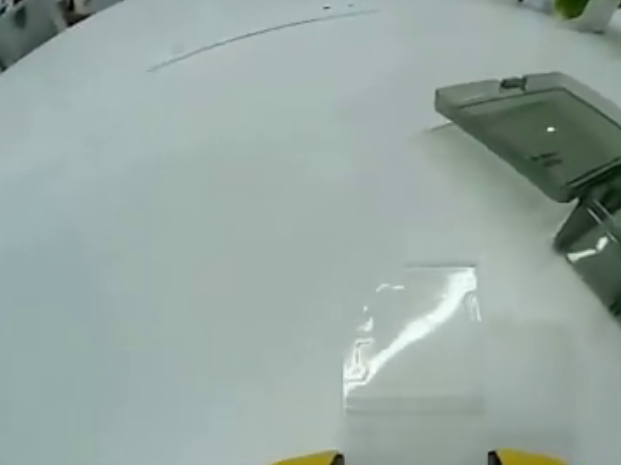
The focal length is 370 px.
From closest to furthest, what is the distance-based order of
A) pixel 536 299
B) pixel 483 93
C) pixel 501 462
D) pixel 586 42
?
pixel 501 462
pixel 536 299
pixel 483 93
pixel 586 42

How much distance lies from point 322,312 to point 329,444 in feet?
0.20

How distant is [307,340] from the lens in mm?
159

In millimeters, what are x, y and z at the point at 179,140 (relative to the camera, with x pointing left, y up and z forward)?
(101, 70, 260)

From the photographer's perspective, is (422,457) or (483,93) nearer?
(422,457)

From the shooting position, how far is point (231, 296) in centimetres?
17.6

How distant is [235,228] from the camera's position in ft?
0.66

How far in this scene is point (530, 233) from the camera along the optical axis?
185 millimetres

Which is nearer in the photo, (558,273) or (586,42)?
(558,273)

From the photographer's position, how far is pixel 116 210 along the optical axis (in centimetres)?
22.3

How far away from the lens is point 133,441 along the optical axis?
135mm

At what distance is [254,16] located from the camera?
426 mm

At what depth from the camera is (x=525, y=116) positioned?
22.1 cm

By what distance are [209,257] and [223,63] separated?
0.23 metres

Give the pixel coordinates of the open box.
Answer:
[616, 306]

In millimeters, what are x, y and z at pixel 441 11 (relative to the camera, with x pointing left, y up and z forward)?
(-155, 319, 428)

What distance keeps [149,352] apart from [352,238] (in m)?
0.12
